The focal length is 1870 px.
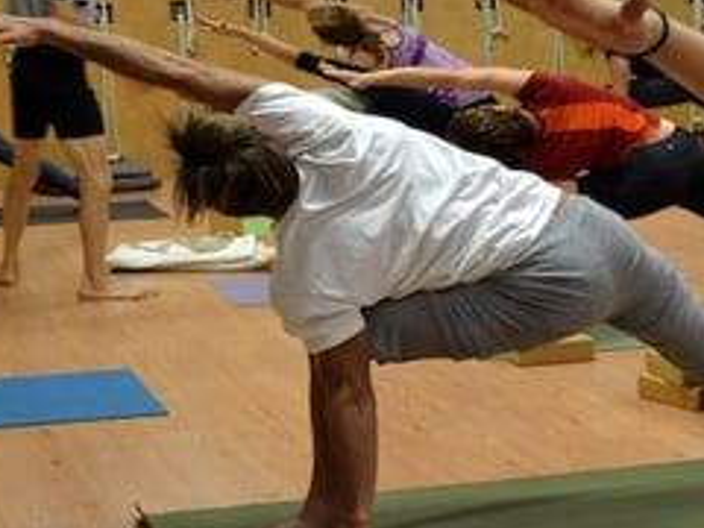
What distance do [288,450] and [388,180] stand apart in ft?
4.04

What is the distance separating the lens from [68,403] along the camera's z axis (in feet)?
16.2

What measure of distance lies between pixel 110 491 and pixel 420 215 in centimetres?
114

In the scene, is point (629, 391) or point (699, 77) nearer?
point (699, 77)

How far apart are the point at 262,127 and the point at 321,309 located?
34cm

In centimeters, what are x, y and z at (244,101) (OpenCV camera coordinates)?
(-19, -29, 332)

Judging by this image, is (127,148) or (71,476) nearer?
(71,476)

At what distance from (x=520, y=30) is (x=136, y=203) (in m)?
2.75

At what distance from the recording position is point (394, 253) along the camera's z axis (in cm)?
338

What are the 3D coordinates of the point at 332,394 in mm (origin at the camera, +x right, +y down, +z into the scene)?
(-34, 238, 3408)

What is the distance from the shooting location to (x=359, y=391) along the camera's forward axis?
3.40m

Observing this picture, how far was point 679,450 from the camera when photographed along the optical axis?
4284 millimetres

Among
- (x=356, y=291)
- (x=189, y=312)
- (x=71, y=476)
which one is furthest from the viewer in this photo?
(x=189, y=312)

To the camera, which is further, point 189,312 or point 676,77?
point 189,312

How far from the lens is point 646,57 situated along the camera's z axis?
187 cm

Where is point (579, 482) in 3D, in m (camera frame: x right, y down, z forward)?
(0.49, 0.47, 4.04)

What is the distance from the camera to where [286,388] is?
5073mm

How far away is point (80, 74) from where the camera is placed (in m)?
6.38

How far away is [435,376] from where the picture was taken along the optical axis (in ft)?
16.9

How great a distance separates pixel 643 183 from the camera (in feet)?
16.5

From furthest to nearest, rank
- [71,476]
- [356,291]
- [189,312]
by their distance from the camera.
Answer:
[189,312] > [71,476] > [356,291]

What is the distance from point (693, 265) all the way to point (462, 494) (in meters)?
3.10

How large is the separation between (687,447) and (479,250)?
109 cm
